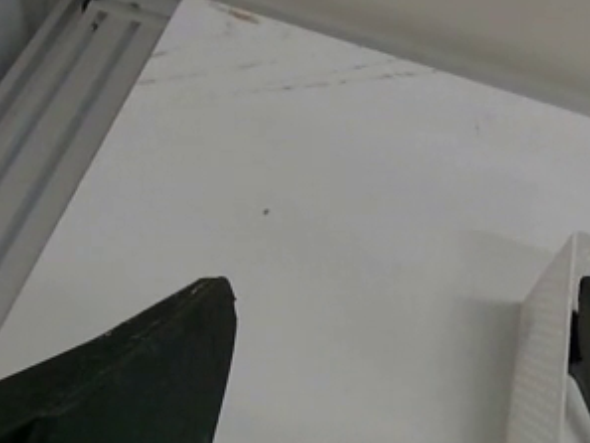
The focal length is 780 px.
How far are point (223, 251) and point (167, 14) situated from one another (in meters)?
0.269

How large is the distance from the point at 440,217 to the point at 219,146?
0.610 ft

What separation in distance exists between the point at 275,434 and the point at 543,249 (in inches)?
10.68

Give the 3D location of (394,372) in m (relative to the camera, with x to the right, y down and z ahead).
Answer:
(0.070, 0.105, 0.540)

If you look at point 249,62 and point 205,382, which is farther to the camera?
point 249,62

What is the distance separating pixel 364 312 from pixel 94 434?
0.478 meters

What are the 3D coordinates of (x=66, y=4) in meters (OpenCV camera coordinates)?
(-0.201, -0.194, 0.734)

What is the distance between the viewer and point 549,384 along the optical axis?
18.35 inches

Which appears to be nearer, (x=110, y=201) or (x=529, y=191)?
(x=110, y=201)

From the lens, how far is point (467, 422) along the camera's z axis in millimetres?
526

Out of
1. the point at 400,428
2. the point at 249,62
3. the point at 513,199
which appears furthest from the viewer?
the point at 249,62

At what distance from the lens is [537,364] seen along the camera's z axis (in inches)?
19.73

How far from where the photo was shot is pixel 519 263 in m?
0.612

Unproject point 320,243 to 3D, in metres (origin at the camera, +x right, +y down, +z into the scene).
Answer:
(0.021, 0.016, 0.596)

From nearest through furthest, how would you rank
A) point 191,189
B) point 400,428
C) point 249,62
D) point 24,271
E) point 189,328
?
1. point 189,328
2. point 400,428
3. point 24,271
4. point 191,189
5. point 249,62

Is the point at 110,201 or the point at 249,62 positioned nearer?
the point at 110,201

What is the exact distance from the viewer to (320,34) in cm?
73.7

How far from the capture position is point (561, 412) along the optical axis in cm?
43.2

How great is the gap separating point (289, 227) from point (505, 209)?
0.615ft

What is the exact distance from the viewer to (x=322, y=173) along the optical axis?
0.636 meters

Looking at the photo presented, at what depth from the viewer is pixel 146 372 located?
110 millimetres

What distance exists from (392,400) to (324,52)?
34.1cm

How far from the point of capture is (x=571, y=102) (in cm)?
74.1
